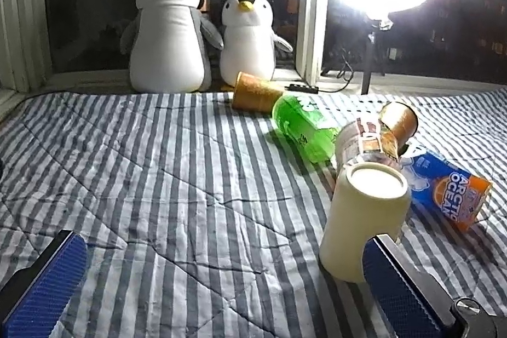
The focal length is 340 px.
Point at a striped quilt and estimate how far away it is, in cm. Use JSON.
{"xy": [206, 327], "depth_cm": 25.2}
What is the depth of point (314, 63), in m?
0.80
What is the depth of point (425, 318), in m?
0.07
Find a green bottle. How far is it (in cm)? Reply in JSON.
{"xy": [298, 118], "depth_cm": 50.1}
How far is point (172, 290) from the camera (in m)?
0.29
